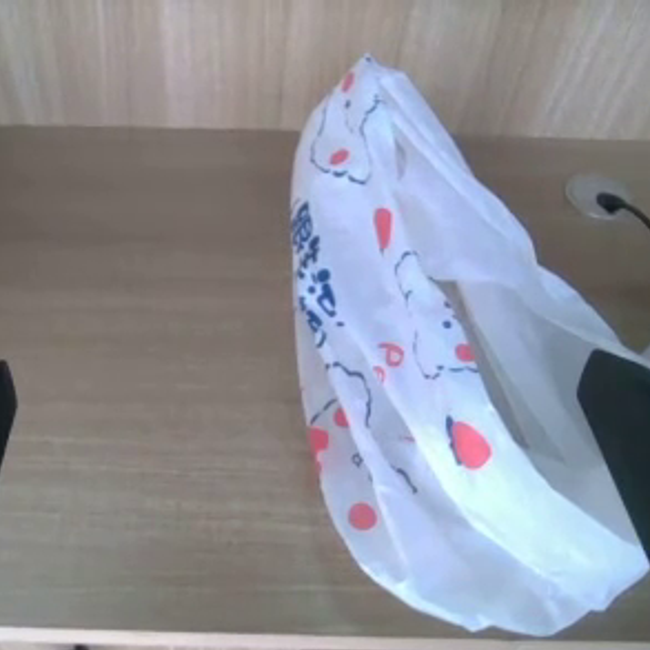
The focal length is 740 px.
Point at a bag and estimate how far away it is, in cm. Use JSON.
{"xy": [475, 502], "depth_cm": 39.3}
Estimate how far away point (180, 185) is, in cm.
64.5
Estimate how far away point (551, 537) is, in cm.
37.8
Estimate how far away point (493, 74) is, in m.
0.63
